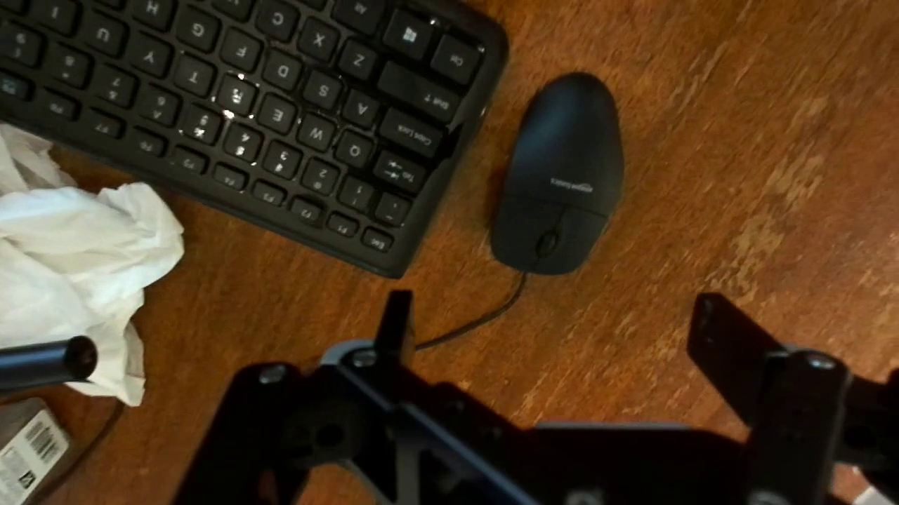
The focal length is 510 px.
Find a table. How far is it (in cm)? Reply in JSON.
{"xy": [807, 125], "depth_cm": 28.4}
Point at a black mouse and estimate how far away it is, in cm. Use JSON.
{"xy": [561, 175], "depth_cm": 24.9}
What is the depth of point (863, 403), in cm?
11.1
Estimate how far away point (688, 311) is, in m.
0.327
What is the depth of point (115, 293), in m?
0.261
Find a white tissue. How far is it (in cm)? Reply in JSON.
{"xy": [77, 260], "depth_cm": 26.0}
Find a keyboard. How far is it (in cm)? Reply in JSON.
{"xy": [281, 105], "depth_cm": 23.5}
